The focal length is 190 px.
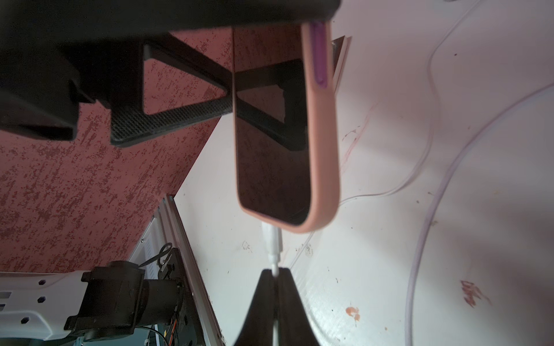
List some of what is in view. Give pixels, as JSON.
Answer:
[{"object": "phone", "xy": [287, 134]}]

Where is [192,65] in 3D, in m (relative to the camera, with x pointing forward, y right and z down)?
(0.121, -0.050, -0.061)

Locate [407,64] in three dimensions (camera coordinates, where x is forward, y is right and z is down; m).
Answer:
(0.244, 0.169, -0.124)

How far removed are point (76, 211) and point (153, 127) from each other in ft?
2.02

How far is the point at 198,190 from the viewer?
1.581 ft

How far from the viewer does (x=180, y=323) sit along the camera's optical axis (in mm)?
323

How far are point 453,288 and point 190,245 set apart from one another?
42.0 cm

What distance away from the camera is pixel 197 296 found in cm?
33.4

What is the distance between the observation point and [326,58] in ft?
0.19

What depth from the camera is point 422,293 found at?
161 mm

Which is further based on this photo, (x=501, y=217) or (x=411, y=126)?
(x=411, y=126)

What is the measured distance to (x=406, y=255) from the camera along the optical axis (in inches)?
6.98

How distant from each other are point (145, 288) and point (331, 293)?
29.9cm

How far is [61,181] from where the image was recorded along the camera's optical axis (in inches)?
18.62

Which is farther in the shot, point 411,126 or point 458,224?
point 411,126

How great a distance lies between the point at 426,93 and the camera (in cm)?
21.7

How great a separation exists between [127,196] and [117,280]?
0.35m

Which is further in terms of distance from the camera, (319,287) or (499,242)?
(319,287)
